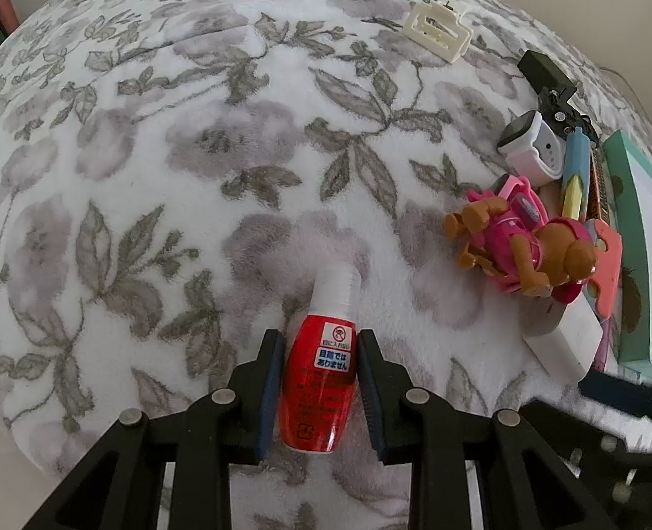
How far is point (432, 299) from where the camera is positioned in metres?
0.14

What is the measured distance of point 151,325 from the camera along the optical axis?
4.77 inches

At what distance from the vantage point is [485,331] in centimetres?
14.1

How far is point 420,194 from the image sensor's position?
0.16m

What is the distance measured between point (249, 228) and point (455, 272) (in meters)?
0.10

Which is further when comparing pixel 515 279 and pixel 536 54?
pixel 536 54

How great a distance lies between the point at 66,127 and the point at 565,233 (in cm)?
30.4

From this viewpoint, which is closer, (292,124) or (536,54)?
(292,124)

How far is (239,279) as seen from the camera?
0.13 meters

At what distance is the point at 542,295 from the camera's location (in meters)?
0.10

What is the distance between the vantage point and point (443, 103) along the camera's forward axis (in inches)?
7.12

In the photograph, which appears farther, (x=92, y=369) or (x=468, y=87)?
(x=468, y=87)

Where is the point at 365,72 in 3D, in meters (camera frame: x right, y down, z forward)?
(0.028, -0.131, 0.179)

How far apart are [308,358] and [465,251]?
0.08 meters

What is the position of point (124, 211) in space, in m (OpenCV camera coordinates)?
(-0.104, -0.028, 0.133)

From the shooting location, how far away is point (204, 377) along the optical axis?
119mm

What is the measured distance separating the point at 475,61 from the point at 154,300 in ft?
0.99

